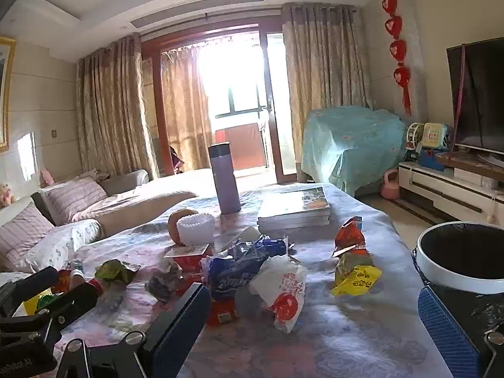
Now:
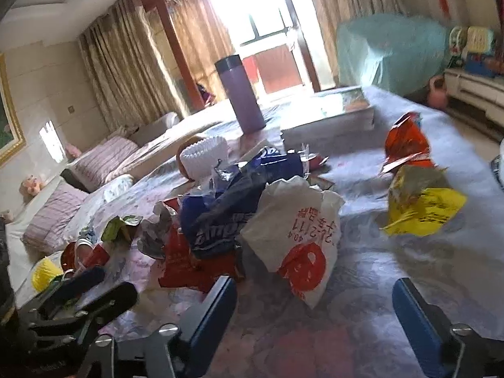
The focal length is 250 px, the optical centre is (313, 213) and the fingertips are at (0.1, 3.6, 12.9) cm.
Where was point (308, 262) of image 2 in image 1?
[287, 304]
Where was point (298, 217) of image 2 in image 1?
[284, 277]
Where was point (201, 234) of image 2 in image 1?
[222, 282]
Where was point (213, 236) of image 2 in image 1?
[228, 285]
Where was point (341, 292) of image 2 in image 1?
[305, 325]
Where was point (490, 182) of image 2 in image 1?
[406, 263]
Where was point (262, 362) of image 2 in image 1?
[258, 363]
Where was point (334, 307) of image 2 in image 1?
[301, 333]
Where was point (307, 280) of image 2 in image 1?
[287, 314]
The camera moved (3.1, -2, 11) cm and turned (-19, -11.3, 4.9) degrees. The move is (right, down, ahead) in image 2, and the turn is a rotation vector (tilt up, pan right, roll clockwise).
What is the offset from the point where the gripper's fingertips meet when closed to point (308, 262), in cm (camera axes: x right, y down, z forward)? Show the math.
In image 1: (287, 304)
Lens distortion: too large to triangulate
Depth ≈ 15.0 cm
Right of the camera = (x - centre x) × depth / focal length = (308 - 313) × 15.0 / 250 = -0.3 cm
Down from the camera = (y - centre y) × depth / focal length = (262 - 213) × 15.0 / 250 = 2.9 cm
Offset = (right, down, depth) - fingertips = (-0.3, 2.9, 15.0) - (0.1, 3.6, 12.9) = (-0.4, -0.7, 2.1) cm
Between the fingers? no
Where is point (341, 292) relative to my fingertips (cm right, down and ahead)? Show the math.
In image 1: (305, 325)
Lens distortion: too large to triangulate
Depth ≈ 15.3 cm
Right of the camera ≈ 1.8 cm
Down from the camera ≈ 5.0 cm
Offset = (right, down, depth) - fingertips = (1.8, 5.0, 15.3) - (0.1, 3.6, 12.9) = (1.7, 1.4, 2.4) cm
Between the fingers? no
